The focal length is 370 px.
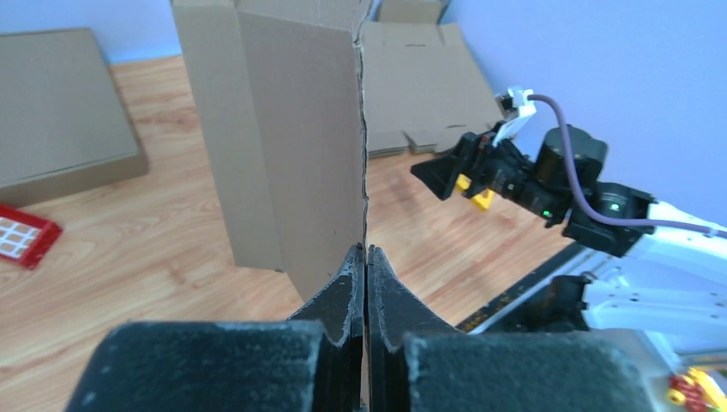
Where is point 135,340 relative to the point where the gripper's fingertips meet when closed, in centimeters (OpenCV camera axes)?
(-1.9, -0.6, -11.7)

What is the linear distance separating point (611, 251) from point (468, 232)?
12.84 inches

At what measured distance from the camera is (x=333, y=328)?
7.2 centimetres

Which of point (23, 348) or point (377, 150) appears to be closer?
point (23, 348)

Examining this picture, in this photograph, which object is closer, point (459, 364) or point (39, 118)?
point (459, 364)

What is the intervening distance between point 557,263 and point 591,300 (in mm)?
236

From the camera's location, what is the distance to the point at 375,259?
4.83 inches

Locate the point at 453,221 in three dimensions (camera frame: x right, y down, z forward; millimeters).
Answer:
(171, 25, 755)

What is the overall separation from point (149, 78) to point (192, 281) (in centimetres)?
39.4

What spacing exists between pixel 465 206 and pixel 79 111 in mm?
692

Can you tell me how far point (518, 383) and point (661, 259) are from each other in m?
0.521

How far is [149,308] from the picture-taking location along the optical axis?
51.9 cm

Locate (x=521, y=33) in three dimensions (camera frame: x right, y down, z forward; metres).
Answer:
(0.351, -0.409, 0.852)

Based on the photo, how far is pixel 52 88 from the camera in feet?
1.785

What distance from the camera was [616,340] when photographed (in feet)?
2.423

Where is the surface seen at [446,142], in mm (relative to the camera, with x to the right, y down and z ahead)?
(169, -149, 820)

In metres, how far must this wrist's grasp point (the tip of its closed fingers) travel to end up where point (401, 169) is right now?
0.633

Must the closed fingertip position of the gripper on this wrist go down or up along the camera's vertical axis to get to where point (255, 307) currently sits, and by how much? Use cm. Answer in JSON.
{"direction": "down", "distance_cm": 13.3}

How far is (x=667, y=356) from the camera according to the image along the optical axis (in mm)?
751

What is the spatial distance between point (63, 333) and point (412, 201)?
1.911 ft

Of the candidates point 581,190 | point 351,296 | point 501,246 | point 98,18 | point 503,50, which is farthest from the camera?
point 503,50

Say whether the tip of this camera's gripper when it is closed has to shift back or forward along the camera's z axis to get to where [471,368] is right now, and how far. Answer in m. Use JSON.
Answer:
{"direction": "back", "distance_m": 0.118}

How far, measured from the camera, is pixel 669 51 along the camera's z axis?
637 millimetres

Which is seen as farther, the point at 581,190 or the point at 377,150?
the point at 377,150

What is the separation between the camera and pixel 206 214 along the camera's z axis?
602 millimetres

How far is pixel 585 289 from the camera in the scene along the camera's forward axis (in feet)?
1.928

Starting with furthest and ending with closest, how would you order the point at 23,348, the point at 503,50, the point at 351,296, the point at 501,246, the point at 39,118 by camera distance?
the point at 503,50
the point at 501,246
the point at 39,118
the point at 23,348
the point at 351,296
